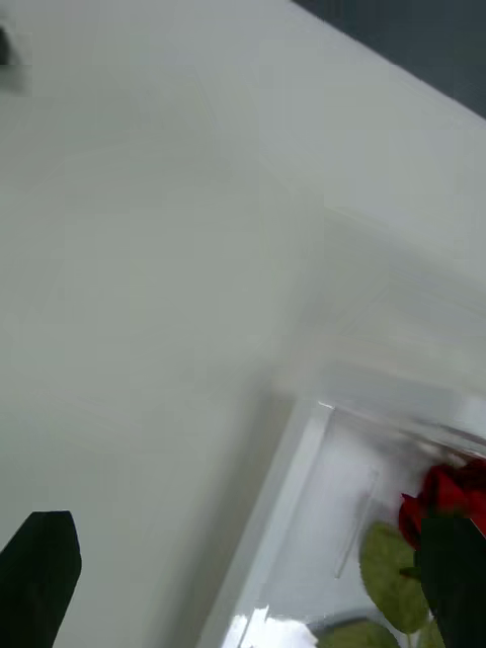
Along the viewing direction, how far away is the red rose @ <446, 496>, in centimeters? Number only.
25.4
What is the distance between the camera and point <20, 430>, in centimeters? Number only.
24.3
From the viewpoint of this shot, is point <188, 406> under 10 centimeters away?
No
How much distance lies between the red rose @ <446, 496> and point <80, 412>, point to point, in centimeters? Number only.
23.9
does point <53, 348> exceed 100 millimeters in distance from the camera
Yes
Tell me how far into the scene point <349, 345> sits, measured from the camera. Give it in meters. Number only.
0.278
